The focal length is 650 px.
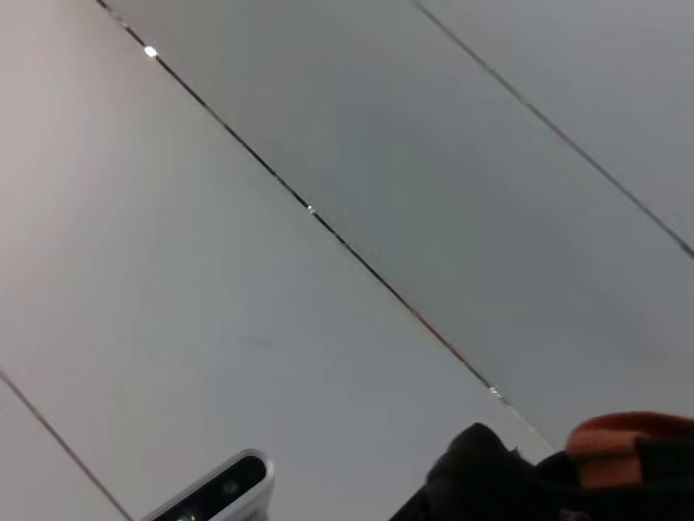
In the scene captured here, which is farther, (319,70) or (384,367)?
(384,367)

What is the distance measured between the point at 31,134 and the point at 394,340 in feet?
1.768

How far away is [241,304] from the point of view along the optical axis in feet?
2.710

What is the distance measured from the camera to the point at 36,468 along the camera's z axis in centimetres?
73.8

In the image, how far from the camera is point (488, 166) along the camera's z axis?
0.589 meters

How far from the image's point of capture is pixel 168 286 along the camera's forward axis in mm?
820

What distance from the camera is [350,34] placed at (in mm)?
613

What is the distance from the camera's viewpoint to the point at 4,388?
0.760m

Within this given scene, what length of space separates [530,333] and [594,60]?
1.078 ft

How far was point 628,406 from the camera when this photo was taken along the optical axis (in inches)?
25.78

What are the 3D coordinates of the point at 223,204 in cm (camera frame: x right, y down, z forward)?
(-17.1, -7.5, 86.2)

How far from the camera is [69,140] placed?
862 mm

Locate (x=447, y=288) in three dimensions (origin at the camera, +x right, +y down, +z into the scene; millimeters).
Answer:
(108, 30, 763)

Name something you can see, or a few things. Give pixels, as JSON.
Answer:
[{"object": "bag", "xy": [488, 482]}]

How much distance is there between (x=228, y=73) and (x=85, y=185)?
23.4 centimetres

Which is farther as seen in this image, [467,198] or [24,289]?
[24,289]

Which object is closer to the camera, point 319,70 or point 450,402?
point 319,70

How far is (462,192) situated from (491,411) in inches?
13.03
